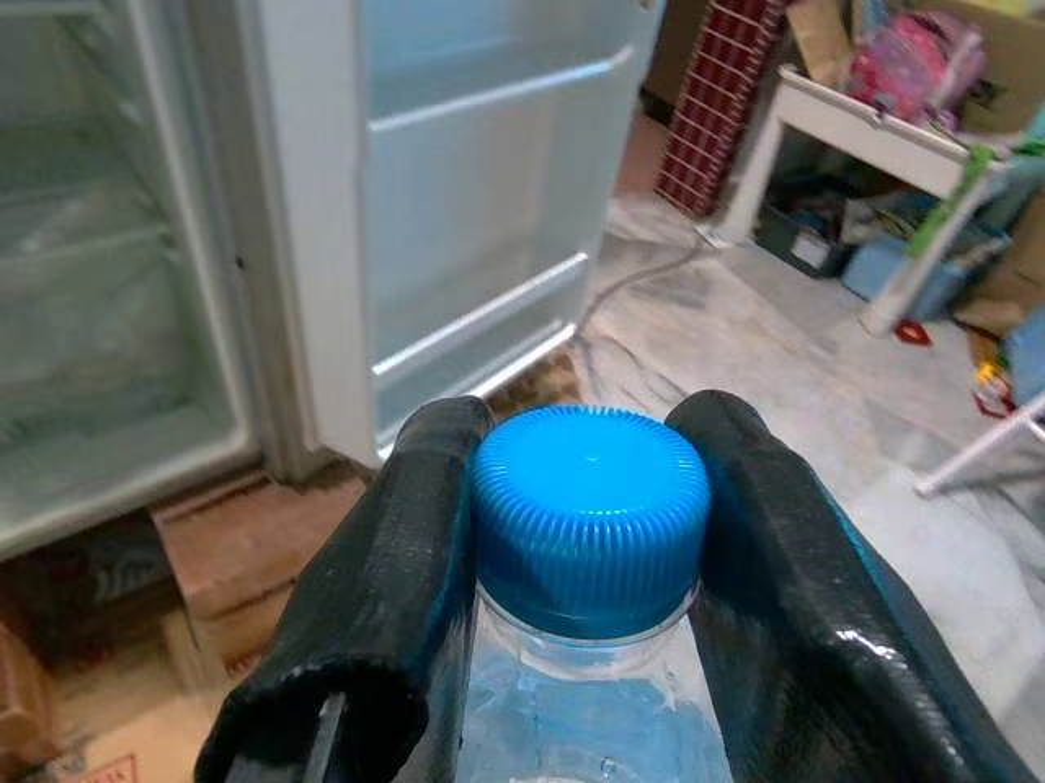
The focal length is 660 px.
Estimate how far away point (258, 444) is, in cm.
68.5
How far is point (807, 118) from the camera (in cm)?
134.7
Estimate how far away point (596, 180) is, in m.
0.724
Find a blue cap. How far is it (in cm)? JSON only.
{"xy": [593, 496], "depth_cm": 7.3}
